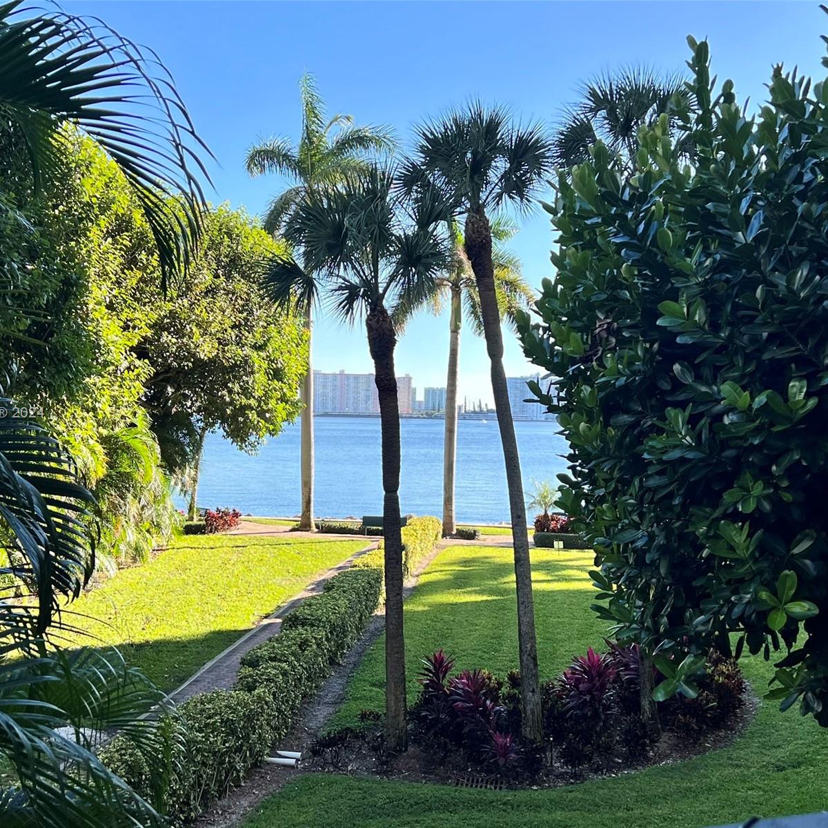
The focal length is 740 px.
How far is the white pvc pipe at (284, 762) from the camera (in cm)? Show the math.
Edge pixels: (265, 760), (298, 764)
Actual span ≈ 32.9 cm
Span in pixels = sqrt((298 - 265)^2 + (764 - 760)^2) = 33 px
Distance = focal length * actual span / span in pixels = 740 * 32.9 / 33 = 737.8 cm
